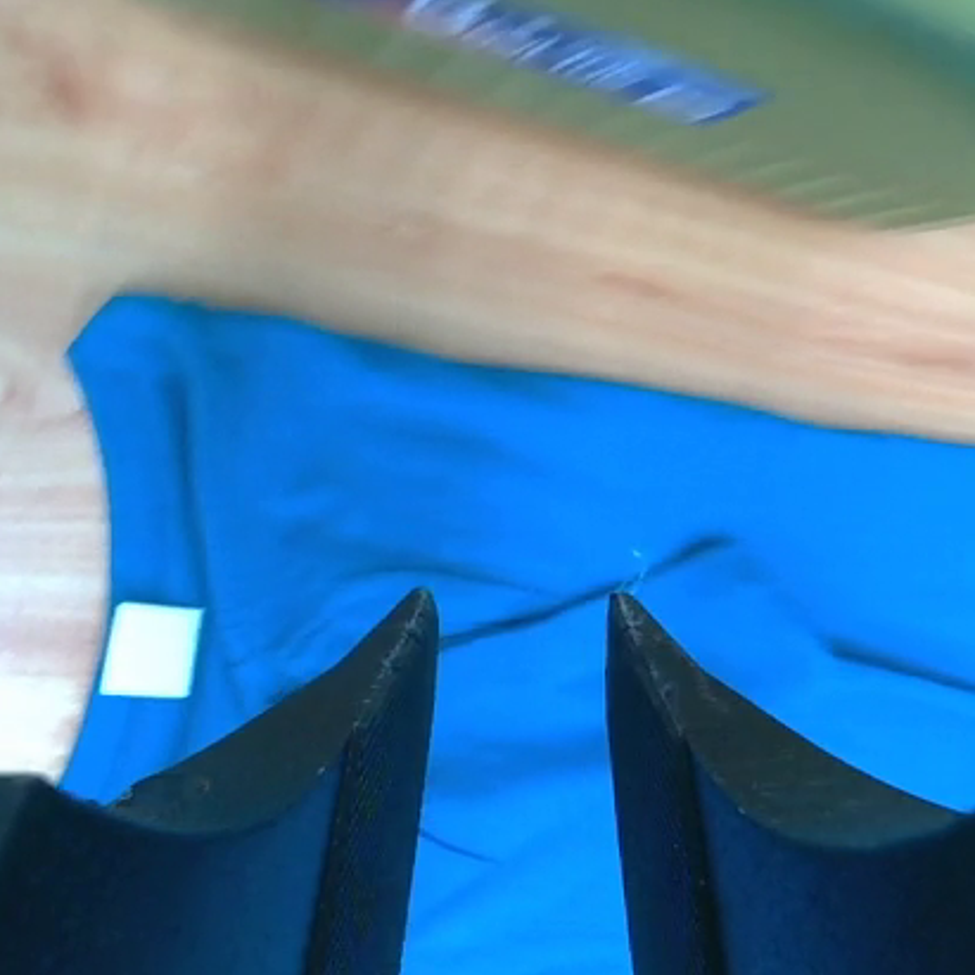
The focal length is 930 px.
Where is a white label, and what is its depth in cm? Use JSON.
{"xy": [155, 639], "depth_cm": 26.1}
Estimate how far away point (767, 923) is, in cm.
5.2
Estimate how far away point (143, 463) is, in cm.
25.7
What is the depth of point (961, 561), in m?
0.385
